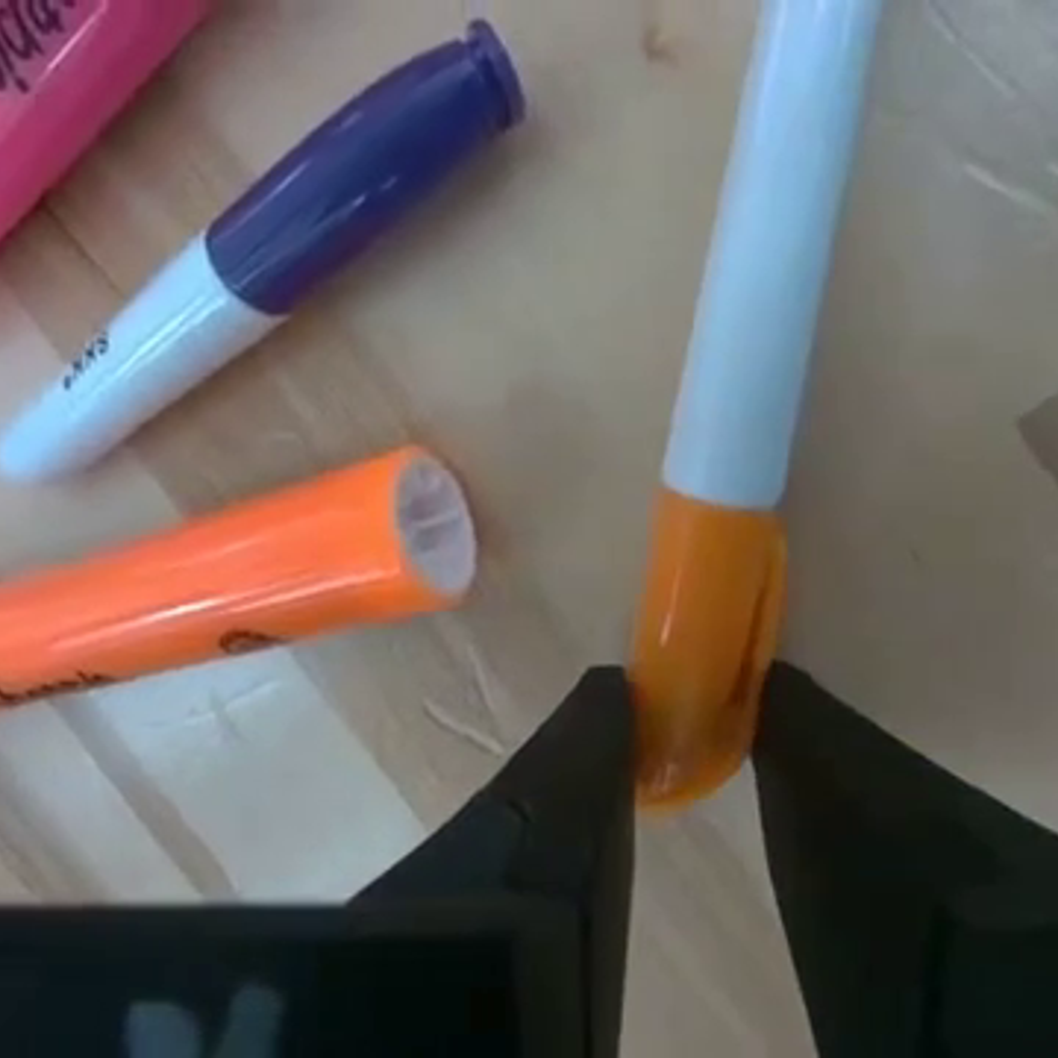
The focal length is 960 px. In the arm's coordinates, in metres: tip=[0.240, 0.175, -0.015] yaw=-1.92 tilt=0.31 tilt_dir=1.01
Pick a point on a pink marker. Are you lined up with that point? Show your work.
Pink marker: at (22, 74)
Spot straight below the gripper: (696, 699)
Offset right in the image ≈ -0.070 m
Offset up in the image ≈ 0.066 m
Image right, in the arm's axes = (cos(yaw), sin(yaw)) = (cos(-1.92), sin(-1.92)) = (-0.342, -0.940)
Image up, in the arm's axes = (-sin(yaw), cos(yaw)) = (0.940, -0.342)
Move = offset right · image right + offset up · image up = -0.070 · (-0.342, -0.940) + 0.066 · (0.940, -0.342) = (0.086, 0.043) m
Target = tip + move = (0.240, 0.175) + (0.086, 0.043) = (0.326, 0.218) m
Length of the move = √(0.086² + 0.043²) = 0.096 m
Lined up (within 0.02 m)? 0.096 ≥ 0.02, so no
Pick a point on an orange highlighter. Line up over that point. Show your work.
Orange highlighter: at (336, 556)
Spot straight below the gripper: (696, 699)
Offset right in the image ≈ -0.036 m
Offset up in the image ≈ 0.018 m
Image right, in the arm's axes = (cos(yaw), sin(yaw)) = (cos(-1.92), sin(-1.92)) = (-0.342, -0.940)
Image up, in the arm's axes = (-sin(yaw), cos(yaw)) = (0.940, -0.342)
Move = offset right · image right + offset up · image up = -0.036 · (-0.342, -0.940) + 0.018 · (0.940, -0.342) = (0.029, 0.028) m
Target = tip + move = (0.240, 0.175) + (0.029, 0.028) = (0.269, 0.203) m
Length of the move = √(0.029² + 0.028²) = 0.040 m
Lined up before moving (within 0.02 m)? 0.040 ≥ 0.02, so no
